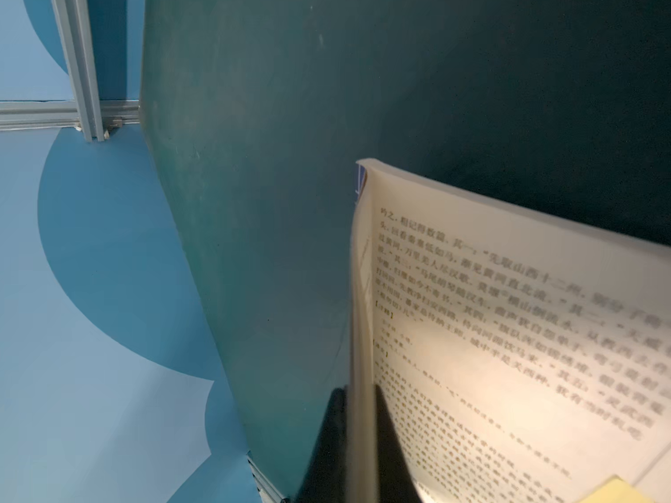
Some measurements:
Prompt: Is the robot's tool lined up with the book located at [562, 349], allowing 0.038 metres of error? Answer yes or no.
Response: no

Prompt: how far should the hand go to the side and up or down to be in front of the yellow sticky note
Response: right: 0.096 metres, down: 0.035 metres

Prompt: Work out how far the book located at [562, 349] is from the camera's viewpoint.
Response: 0.105 metres

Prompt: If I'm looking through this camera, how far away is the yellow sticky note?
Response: 0.105 metres

